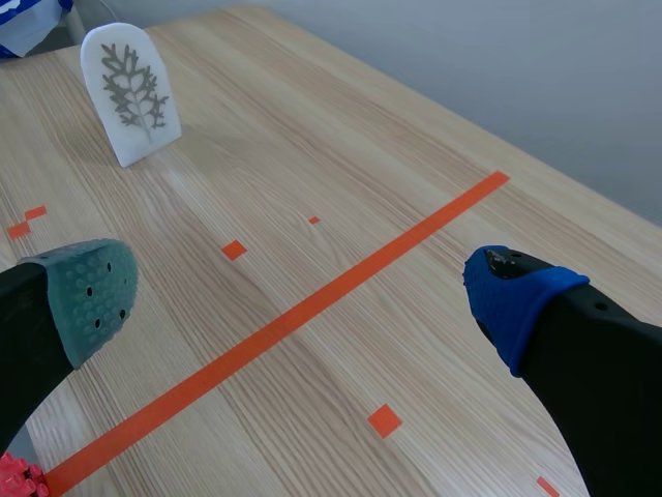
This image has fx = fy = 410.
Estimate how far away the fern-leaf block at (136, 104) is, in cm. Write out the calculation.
Actual size ≈ 14.2 cm
Opposite edges: (103, 26), (156, 150)
Size in the image = √((156 - 103)² + (150 - 26)²) = 135 px
Distance from the camera = focal length × actual size / size in the image = 410 × 14.2 / 135 = 43.1 cm
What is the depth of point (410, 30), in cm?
78.9
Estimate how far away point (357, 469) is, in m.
0.285
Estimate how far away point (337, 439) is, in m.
0.297
